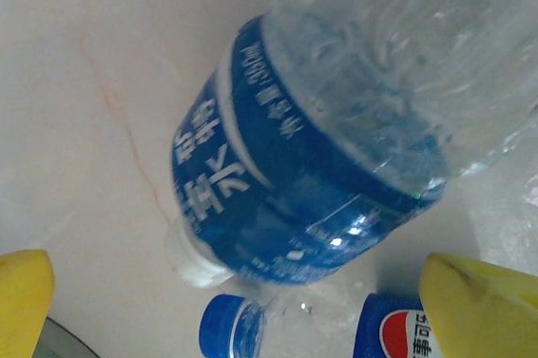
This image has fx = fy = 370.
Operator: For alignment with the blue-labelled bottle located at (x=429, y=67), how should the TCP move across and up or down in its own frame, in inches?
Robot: right: 2.2 inches; up: 1.6 inches
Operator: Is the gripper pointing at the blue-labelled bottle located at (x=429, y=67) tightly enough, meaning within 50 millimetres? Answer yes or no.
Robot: no
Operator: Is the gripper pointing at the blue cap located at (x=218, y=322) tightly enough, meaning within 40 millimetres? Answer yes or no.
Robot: no
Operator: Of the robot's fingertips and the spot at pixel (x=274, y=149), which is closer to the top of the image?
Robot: the spot at pixel (x=274, y=149)
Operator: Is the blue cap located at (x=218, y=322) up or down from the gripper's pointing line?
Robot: down
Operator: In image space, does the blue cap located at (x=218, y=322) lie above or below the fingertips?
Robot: below
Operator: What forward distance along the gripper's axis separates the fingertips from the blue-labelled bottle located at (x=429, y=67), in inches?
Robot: about 1.5 inches
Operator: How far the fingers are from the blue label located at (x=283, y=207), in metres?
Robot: about 0.027 metres
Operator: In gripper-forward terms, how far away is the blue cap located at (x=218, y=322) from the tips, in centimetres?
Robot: about 4.2 centimetres
